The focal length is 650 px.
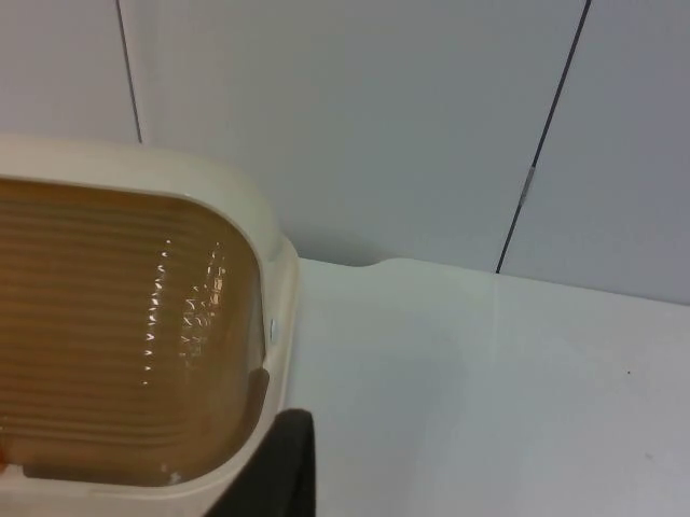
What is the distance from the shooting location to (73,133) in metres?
0.699

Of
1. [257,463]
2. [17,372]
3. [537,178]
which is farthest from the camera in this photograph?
[537,178]

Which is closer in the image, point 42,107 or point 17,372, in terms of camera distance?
point 17,372

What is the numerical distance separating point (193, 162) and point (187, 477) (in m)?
0.191

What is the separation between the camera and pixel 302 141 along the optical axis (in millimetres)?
658

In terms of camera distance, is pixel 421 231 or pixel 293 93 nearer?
pixel 293 93

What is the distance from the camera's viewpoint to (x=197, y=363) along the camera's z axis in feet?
1.273

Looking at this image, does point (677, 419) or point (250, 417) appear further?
point (677, 419)

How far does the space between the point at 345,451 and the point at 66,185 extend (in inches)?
12.22

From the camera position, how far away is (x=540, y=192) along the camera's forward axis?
65.3 cm

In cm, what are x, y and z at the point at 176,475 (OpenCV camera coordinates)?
(-9.7, 11.5, 38.2)

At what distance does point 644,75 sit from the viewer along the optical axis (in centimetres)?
55.4

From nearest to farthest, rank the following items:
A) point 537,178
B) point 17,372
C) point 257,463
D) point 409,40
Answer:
point 257,463 < point 17,372 < point 409,40 < point 537,178

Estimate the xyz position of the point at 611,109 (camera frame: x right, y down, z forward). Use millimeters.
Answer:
(234, -148, 580)

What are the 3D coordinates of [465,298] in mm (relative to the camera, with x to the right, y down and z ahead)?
(129, 23, 701)

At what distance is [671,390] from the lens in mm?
633

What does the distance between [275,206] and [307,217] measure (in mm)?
37

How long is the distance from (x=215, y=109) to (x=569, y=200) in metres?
0.362

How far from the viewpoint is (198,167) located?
0.407 m

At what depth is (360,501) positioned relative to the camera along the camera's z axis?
521 millimetres

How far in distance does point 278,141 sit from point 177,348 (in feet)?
1.098

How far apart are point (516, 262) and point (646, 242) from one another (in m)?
0.128

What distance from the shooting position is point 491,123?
61.0cm
